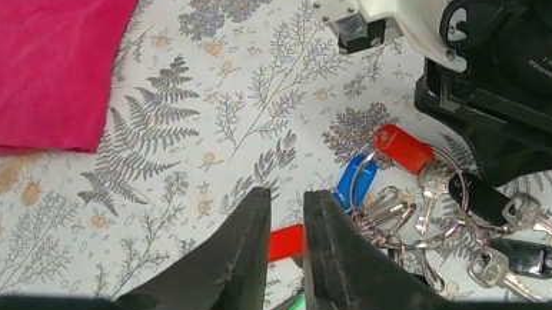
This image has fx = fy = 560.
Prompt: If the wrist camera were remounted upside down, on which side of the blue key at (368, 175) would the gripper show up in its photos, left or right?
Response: right

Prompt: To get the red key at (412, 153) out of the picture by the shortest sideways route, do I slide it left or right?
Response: right

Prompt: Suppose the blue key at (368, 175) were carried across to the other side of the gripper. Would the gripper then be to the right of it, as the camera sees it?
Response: yes

